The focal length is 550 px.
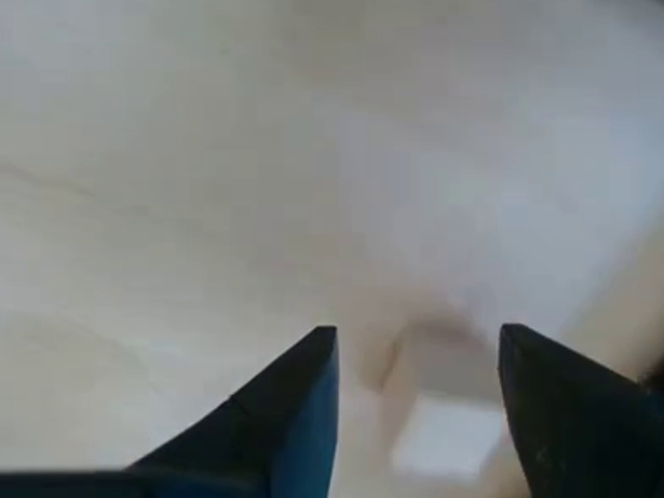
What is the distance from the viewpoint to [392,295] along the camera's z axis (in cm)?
15.9

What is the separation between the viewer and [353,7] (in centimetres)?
12.1

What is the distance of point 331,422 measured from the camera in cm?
9.8

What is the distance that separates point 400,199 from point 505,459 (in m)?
0.118

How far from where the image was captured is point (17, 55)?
12.7 cm

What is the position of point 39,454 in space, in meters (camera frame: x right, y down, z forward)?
(-0.101, 0.071, 0.191)

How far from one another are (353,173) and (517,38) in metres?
0.050

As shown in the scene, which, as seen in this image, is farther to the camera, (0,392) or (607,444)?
(0,392)

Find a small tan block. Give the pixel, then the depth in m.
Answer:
(437,409), 0.150 m

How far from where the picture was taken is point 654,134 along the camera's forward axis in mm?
133

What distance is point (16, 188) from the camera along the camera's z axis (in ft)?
0.467

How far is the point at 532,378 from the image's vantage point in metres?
0.085

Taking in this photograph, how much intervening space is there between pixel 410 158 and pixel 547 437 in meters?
0.078

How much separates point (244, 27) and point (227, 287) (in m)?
0.070

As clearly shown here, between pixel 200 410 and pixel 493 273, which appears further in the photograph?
pixel 200 410

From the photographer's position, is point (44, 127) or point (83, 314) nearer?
point (44, 127)

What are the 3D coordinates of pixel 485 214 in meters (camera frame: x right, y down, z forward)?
(0.042, -0.009, 0.145)

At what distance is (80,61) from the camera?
0.418ft
